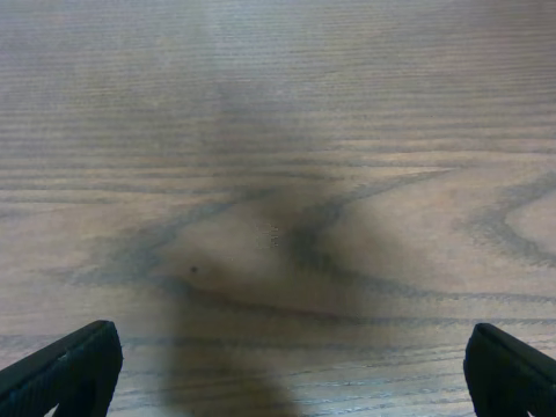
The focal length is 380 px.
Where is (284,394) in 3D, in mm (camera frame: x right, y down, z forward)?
(3, 89, 180)

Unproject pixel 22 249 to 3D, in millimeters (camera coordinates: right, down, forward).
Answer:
(-138, 22, 207)

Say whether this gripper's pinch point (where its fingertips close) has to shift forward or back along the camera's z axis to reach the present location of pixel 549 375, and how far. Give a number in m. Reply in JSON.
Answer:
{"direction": "back", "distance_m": 0.031}

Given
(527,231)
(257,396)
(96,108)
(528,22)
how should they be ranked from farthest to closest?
(528,22), (96,108), (527,231), (257,396)

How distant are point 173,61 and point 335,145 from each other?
12.3 centimetres

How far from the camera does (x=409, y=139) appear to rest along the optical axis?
229 mm

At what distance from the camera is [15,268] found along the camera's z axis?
20.3cm

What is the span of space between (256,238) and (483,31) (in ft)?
0.716

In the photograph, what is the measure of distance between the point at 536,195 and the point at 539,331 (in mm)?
79

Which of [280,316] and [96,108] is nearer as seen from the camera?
[280,316]

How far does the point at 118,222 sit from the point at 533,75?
0.922 ft

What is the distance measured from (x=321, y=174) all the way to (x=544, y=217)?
131mm

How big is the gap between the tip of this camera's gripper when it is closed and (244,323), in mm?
102

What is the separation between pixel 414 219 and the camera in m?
0.211

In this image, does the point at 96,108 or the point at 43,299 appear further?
the point at 96,108

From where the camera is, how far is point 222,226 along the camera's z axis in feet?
0.691

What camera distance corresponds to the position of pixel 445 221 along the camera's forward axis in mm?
210

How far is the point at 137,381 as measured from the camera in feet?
0.599

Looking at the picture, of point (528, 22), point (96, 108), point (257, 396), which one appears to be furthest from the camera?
point (528, 22)

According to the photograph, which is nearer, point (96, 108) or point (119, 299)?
point (119, 299)

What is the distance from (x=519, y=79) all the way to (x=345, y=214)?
0.157 meters

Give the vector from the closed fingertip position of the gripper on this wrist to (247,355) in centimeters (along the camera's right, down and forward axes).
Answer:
(-1.7, 3.9, 9.1)

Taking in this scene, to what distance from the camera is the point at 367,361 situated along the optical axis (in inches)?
7.26

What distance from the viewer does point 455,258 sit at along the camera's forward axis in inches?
7.97

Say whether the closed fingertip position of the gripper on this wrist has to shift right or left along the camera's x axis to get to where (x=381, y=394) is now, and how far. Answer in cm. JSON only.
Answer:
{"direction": "right", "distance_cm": 4.8}

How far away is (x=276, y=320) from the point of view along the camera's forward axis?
192mm

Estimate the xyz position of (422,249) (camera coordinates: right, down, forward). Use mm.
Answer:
(79, 23, 205)
